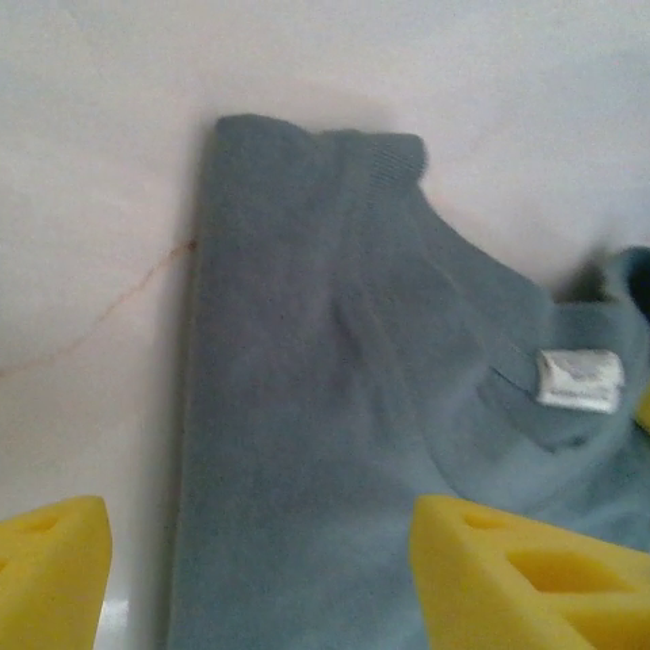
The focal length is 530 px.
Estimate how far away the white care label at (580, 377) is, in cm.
17.1
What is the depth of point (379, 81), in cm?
14.4
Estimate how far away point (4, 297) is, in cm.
10.0
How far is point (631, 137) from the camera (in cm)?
23.0
